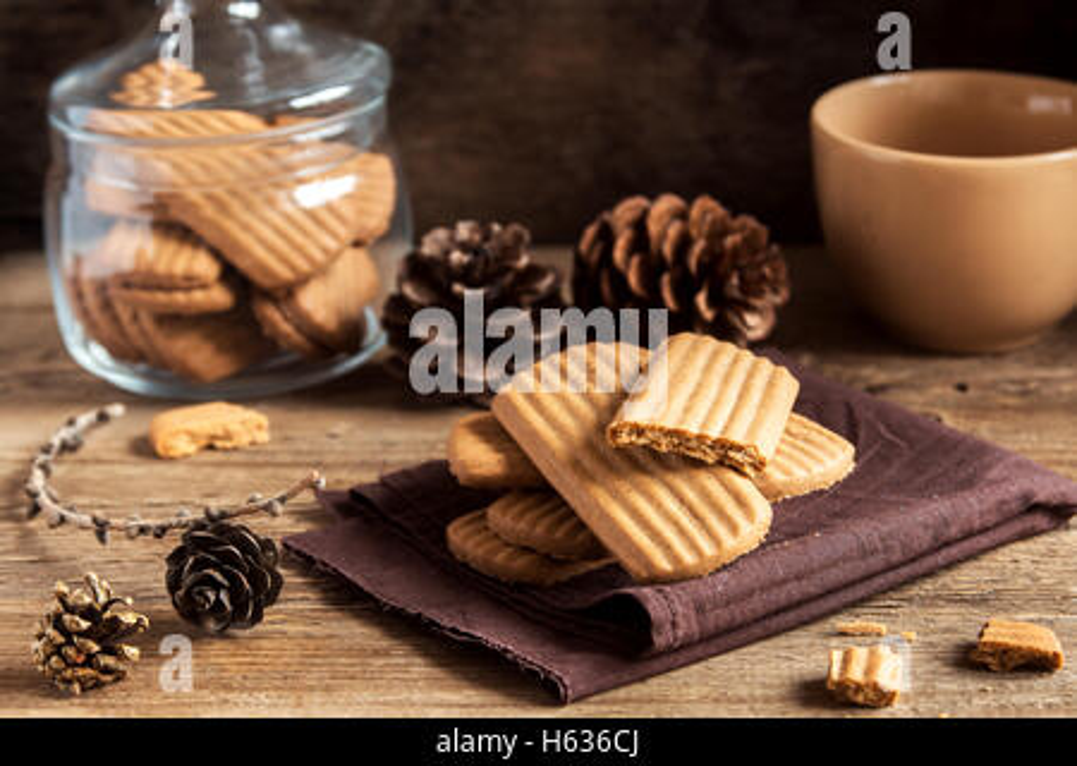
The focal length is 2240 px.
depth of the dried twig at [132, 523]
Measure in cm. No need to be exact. About 57 cm.
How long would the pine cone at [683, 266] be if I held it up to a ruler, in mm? About 63 mm.
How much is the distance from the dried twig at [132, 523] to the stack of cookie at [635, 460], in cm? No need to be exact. About 13 cm.
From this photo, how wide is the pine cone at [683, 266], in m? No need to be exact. About 0.04 m.
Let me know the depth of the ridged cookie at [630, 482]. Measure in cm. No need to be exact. About 53 cm.
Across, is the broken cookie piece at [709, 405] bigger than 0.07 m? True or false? False.
